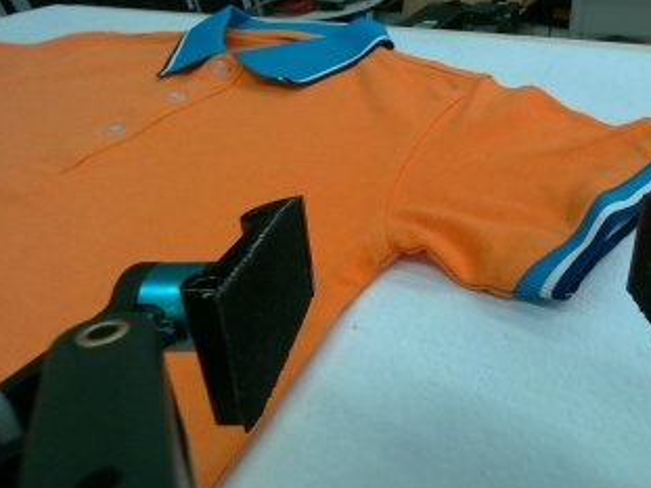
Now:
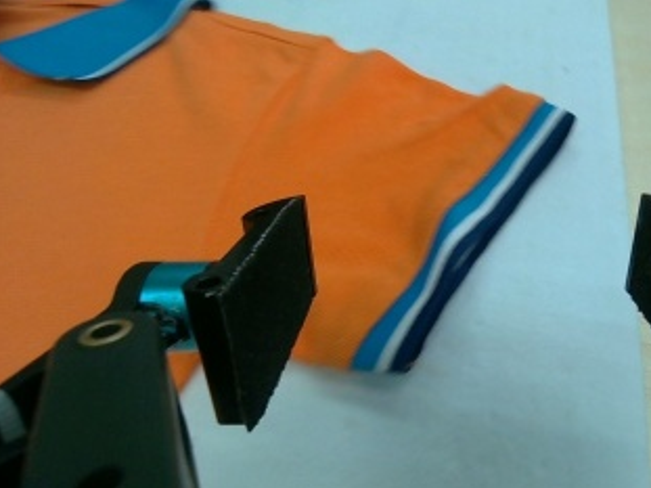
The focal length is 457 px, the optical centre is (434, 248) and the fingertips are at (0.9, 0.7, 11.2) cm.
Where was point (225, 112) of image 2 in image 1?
[404, 112]
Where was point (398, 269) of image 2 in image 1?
[556, 230]
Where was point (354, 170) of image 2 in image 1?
[512, 164]
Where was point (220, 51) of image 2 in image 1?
[399, 75]
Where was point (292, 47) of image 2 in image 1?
[458, 78]
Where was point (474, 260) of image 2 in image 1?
[623, 233]
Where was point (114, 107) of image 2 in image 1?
[314, 103]
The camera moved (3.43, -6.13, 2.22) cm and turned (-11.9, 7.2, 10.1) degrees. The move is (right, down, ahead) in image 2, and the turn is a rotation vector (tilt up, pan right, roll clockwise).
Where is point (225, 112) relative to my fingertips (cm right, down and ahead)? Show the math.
In image 1: (404, 112)
Lens distortion: small
Corrected for the turn = (404, 112) rotated by (11.9, -7.2, -10.1) degrees = (305, 10)
Parallax in y = 10 - 112 = -102 px
Pixels from centre = 10 - 248 = -238 px
Depth = (focal length · move down - pixels from centre · move ahead) / parallax = (457 · (-6.13) - (-238) · 2.22) / (-102) = (-2801.41 - (-528.36)) / (-102) = -2273.05 / (-102) = 22.3 cm
Right of the camera = (x - centre x) · depth / focal length = (225 - 434) · 22.3 / 457 = -10.2 cm
Down from the camera = (y - centre y) · depth / focal length = (112 - 248) · 22.3 / 457 = -6.6 cm
Offset = (right, down, depth) - fingertips = (-10.2, -6.6, 22.3) - (0.9, 0.7, 11.2) = (-11.1, -7.3, 11.1) cm
Between the fingers? no
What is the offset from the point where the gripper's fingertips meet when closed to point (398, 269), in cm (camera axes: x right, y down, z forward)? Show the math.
In image 1: (556, 230)
Lens distortion: small
Corrected for the turn = (556, 230) rotated by (11.9, -7.2, -10.1) degrees = (486, 118)
Parallax in y = 118 - 269 = -151 px
Pixels from centre = 118 - 248 = -130 px
Depth = (focal length · move down - pixels from centre · move ahead) / parallax = (457 · (-6.13) - (-130) · 2.22) / (-151) = (-2801.41 - (-288.6)) / (-151) = -2512.81 / (-151) = 16.6 cm
Right of the camera = (x - centre x) · depth / focal length = (398 - 434) · 16.6 / 457 = -1.3 cm
Down from the camera = (y - centre y) · depth / focal length = (269 - 248) · 16.6 / 457 = 0.8 cm
Offset = (right, down, depth) - fingertips = (-1.3, 0.8, 16.6) - (0.9, 0.7, 11.2) = (-2.2, 0.1, 5.4) cm
Between the fingers? no
